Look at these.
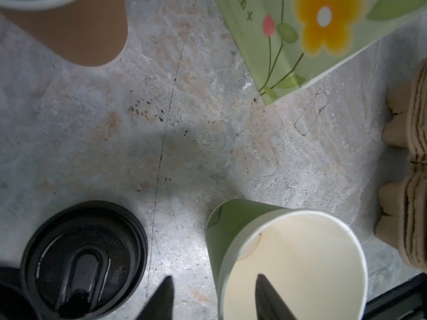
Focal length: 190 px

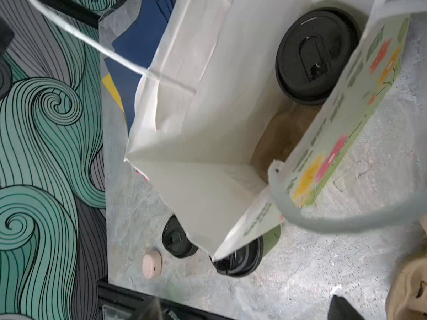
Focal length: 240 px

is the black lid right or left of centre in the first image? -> left
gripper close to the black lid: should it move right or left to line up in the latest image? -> right
